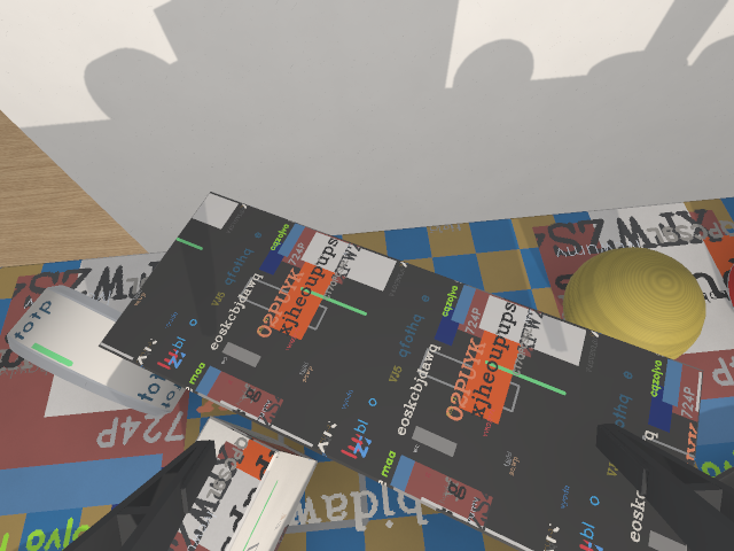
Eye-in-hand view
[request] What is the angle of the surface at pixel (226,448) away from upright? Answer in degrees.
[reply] 90
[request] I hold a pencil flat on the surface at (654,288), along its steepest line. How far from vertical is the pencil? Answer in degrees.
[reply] 79
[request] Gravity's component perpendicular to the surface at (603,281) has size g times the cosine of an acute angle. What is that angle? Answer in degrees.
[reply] 48
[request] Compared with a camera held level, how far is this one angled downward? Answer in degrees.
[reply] 64
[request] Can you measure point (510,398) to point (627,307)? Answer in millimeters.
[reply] 113
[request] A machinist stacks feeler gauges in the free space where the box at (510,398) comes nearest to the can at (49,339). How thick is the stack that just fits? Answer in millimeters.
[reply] 6
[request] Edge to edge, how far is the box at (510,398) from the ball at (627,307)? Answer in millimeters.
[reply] 32
